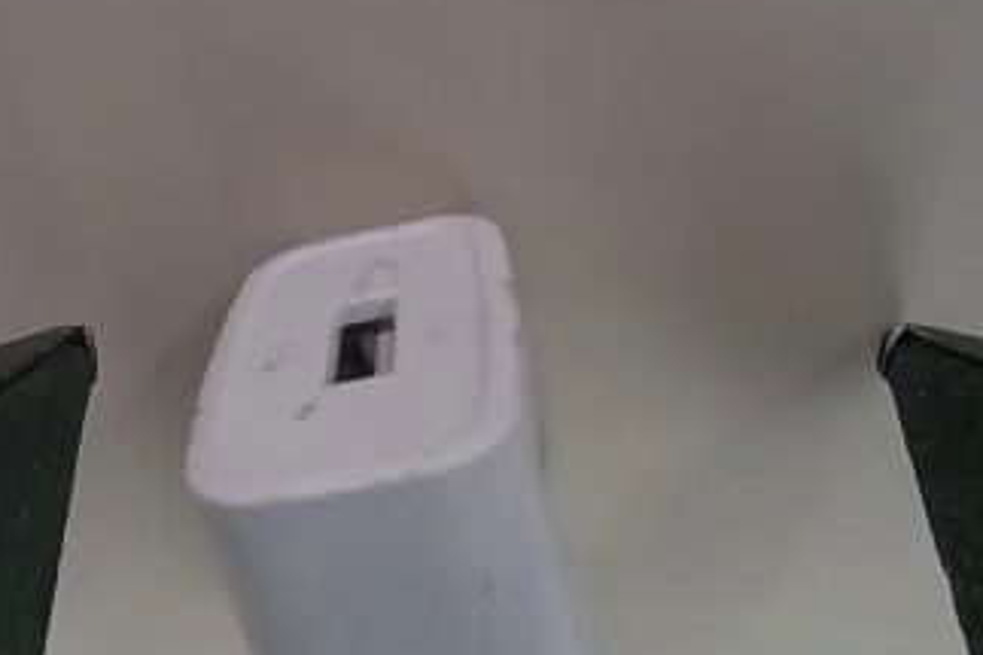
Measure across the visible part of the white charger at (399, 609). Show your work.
Physical span ≈ 2.3 cm
Edge pixels: (247, 643), (568, 572)
Span in pixels = √((568 - 247)² + (643 - 572)²) = 329 px
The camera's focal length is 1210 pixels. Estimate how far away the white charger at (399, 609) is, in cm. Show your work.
Depth = focal length × physical span / span in pixels = 1210 × 2.3 / 329 = 8.5 cm
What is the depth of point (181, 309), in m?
0.107
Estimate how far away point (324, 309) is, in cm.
9.4
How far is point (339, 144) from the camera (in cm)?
9.8
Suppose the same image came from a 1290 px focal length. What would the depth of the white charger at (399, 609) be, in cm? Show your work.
Depth = focal length × physical span / span in pixels = 1290 × 2.3 / 329 = 9.0 cm
